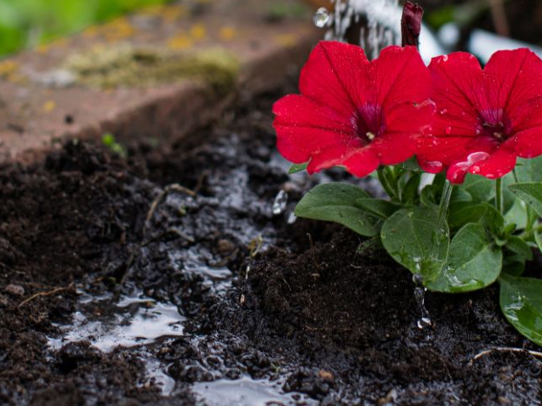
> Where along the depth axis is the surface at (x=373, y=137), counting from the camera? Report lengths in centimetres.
59.7
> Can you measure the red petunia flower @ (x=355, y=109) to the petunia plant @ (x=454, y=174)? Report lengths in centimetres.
5.3
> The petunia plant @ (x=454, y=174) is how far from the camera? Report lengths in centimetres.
57.4
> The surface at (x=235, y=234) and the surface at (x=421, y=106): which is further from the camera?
surface at (x=235, y=234)
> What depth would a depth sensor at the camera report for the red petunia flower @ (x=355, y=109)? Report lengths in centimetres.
60.4
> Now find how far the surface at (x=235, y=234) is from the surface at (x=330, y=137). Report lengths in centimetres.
10.8
